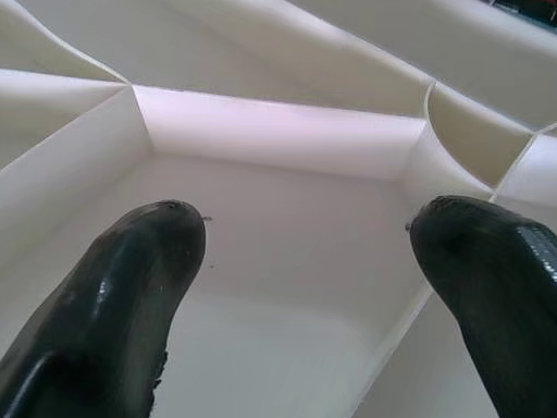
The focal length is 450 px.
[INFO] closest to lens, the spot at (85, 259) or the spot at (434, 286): the spot at (85, 259)
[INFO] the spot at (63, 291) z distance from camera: 2.5 inches
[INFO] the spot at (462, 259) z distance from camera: 3.2 inches
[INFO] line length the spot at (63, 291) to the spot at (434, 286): 2.8 inches
